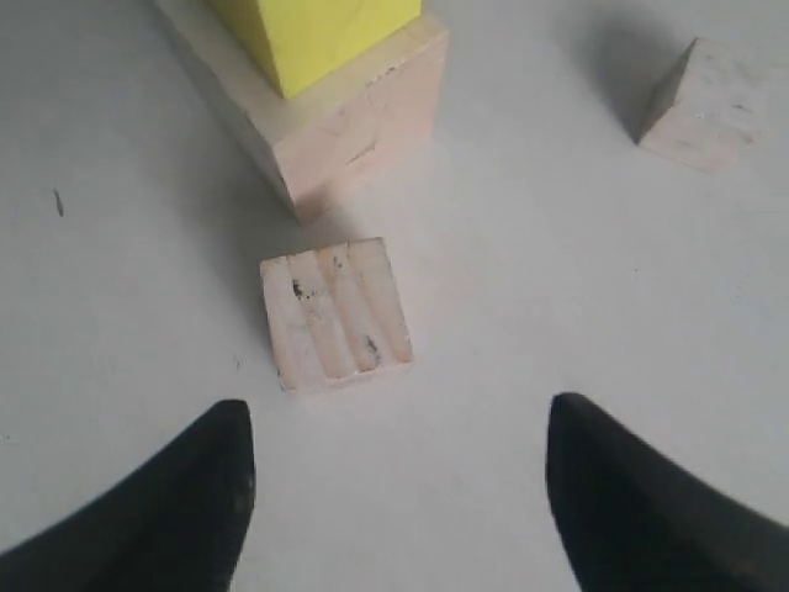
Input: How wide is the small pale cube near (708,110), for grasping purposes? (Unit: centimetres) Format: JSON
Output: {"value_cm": 5.3}
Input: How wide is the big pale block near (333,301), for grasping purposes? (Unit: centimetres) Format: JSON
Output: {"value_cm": 4.8}
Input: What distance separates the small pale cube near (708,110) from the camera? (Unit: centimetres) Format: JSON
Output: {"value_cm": 26.3}
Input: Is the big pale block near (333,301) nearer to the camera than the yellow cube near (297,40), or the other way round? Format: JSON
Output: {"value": "yellow cube"}
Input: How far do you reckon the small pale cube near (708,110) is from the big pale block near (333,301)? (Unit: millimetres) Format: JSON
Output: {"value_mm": 180}
